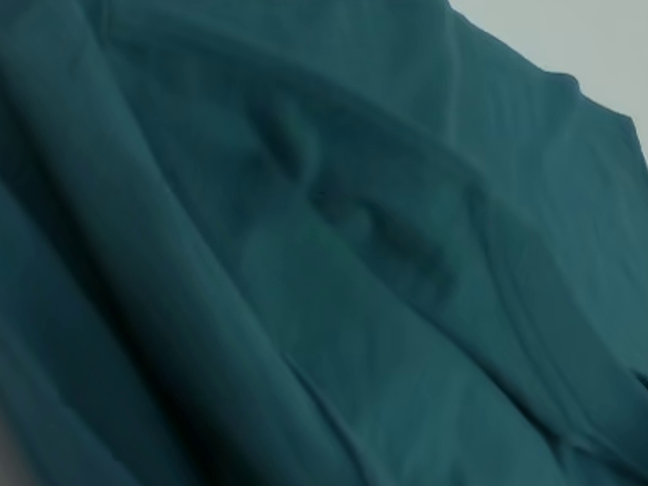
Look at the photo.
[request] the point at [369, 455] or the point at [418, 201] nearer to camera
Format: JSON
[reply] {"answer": "point at [369, 455]"}
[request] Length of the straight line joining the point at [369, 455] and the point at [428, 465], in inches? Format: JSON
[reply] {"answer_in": 1.6}
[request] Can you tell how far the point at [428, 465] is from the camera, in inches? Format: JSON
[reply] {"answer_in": 13.0}
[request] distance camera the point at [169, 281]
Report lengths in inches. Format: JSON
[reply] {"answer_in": 10.8}
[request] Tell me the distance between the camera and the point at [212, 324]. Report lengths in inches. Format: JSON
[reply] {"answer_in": 10.8}
